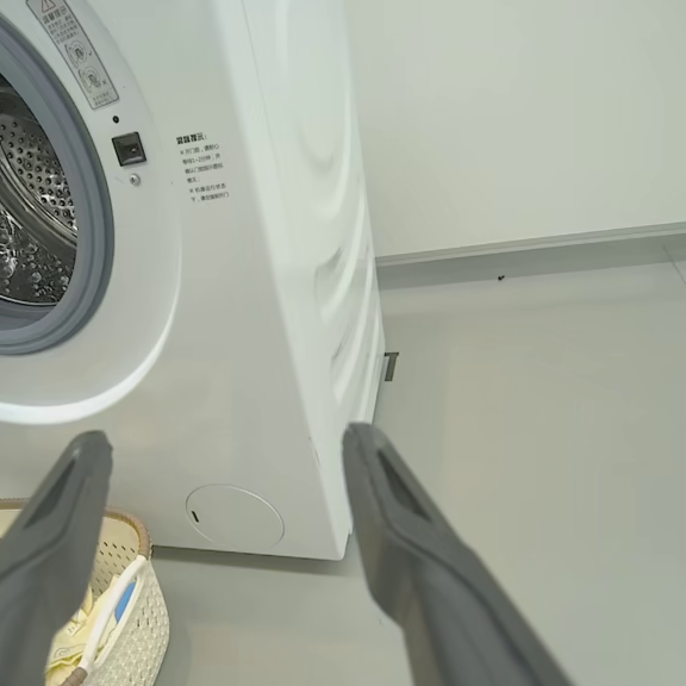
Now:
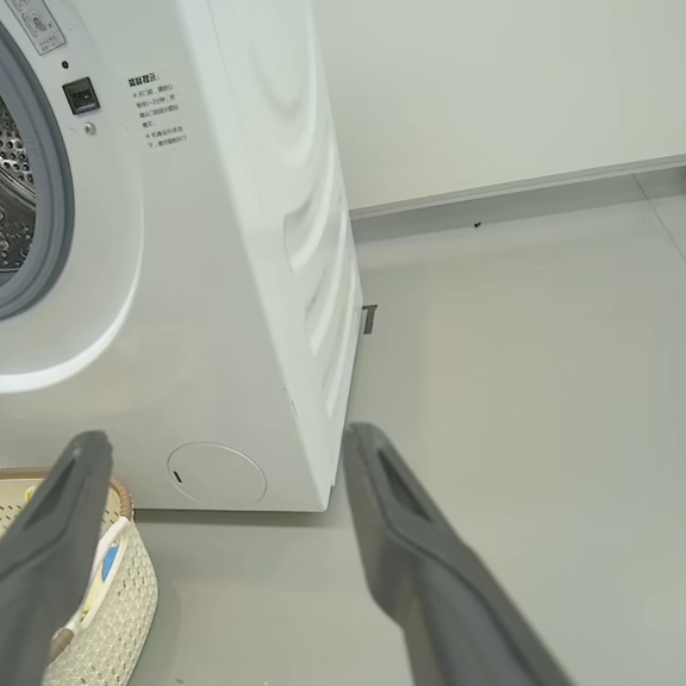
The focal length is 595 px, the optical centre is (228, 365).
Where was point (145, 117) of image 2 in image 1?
[190, 173]
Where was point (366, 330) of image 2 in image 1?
[387, 377]
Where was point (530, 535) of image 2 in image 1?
[548, 597]
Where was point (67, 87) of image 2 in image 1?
[116, 140]
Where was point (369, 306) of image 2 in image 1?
[391, 353]
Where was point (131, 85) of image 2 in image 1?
[179, 142]
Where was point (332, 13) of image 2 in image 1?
[366, 68]
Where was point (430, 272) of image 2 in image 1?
[452, 321]
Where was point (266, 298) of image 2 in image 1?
[295, 348]
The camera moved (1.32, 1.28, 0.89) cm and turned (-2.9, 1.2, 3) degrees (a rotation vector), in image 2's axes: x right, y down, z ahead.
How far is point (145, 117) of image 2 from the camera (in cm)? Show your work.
Match in image 1: (190, 173)
Lens distortion: small
With the camera's turn undone = (190, 173) rotated by (2.9, -1.2, -3) degrees = (166, 141)
Disparity in y = 141 − 117 = 24 px
Pixels from centre = 141 − 365 = -224 px
Depth = (focal length × move down − pixels from centre × move ahead) / disparity = (595 × 1.28 − (-224) × 0.89) / 24 = (761.6 − (-199.36)) / 24 = 960.96 / 24 = 40.0 cm
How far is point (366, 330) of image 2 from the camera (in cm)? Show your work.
Match in image 1: (387, 377)
Lens distortion: small
With the camera's turn undone = (387, 377) rotated by (2.9, -1.2, -3) degrees = (373, 339)
Disparity in y = 339 − 330 = 9 px, too small to triangulate
Estimated depth ≈ 91.6 cm
